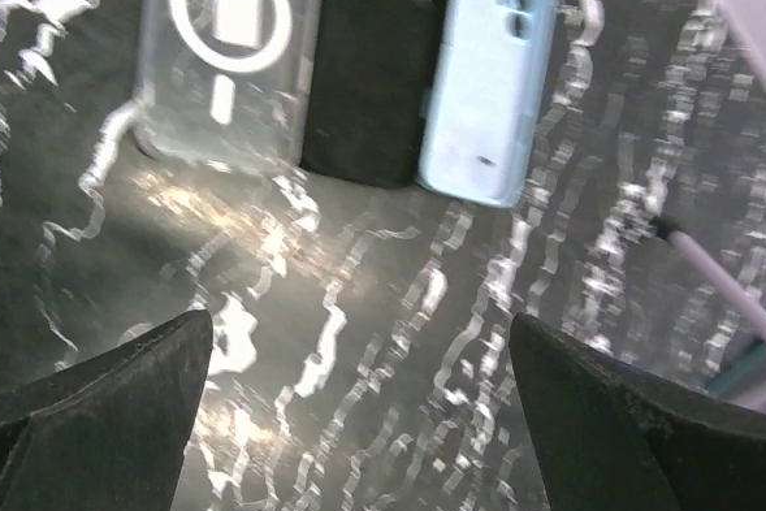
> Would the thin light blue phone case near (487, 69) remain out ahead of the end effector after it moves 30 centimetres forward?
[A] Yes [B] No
[B]
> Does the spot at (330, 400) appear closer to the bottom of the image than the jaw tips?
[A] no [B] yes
[B]
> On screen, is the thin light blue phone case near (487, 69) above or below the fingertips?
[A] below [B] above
[B]
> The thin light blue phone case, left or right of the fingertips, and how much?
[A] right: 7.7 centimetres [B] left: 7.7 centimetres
[A]
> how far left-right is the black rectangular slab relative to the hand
right: 0.4 centimetres
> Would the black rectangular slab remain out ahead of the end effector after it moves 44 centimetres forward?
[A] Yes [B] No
[B]
